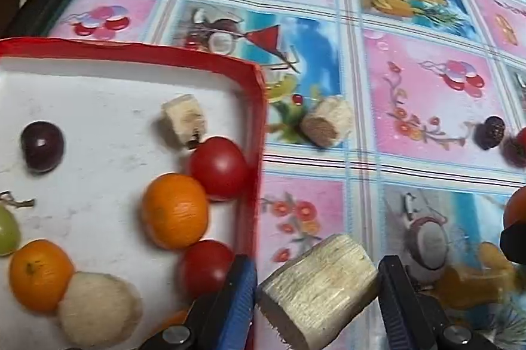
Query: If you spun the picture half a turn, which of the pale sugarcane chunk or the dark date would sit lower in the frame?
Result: the dark date
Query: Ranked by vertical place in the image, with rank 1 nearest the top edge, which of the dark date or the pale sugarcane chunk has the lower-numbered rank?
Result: the dark date
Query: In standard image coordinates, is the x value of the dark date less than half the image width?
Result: no
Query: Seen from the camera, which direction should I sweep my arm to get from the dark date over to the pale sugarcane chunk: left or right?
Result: left
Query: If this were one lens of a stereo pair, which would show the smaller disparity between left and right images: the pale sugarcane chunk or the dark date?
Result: the dark date
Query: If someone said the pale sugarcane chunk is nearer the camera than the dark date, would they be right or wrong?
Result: right
